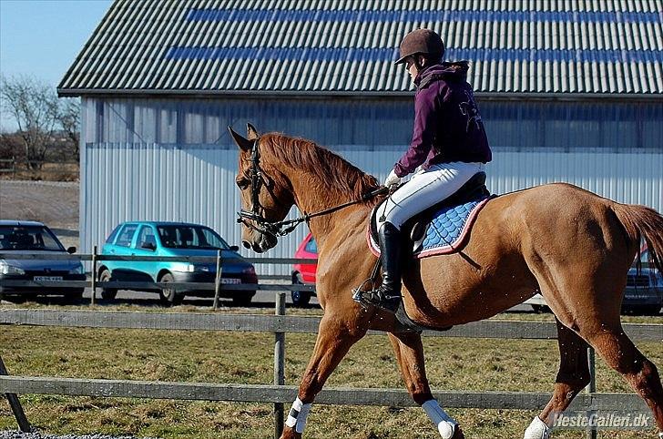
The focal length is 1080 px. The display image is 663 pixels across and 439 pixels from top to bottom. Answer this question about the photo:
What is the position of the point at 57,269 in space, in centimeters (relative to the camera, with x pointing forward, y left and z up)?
(2272, 577, -105)

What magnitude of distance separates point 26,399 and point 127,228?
14424mm

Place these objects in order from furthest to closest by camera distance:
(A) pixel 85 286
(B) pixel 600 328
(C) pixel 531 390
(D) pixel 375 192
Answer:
(A) pixel 85 286
(C) pixel 531 390
(D) pixel 375 192
(B) pixel 600 328

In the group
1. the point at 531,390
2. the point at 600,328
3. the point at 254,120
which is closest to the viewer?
the point at 600,328

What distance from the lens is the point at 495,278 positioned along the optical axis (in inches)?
280

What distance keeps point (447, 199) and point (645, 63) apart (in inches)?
1006

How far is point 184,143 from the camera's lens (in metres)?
32.1

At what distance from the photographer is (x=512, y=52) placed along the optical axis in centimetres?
3241

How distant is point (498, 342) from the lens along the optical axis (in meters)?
15.4

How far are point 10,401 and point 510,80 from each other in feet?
77.3

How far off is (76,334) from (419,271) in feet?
32.4

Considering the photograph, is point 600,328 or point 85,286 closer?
point 600,328

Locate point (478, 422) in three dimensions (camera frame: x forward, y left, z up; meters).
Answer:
(9.98, -1.36, -1.88)

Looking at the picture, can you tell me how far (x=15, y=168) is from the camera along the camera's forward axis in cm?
6525

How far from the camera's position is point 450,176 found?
756cm

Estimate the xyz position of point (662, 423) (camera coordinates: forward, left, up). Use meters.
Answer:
(6.82, -2.10, -1.29)

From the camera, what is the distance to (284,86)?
31.5 meters

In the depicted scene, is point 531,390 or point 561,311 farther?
point 531,390

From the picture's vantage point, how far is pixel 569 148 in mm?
30547

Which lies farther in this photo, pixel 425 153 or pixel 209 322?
pixel 209 322

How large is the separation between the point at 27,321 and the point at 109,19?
2737 centimetres

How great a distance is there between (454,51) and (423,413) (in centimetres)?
2376

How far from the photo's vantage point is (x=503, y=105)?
30703 mm
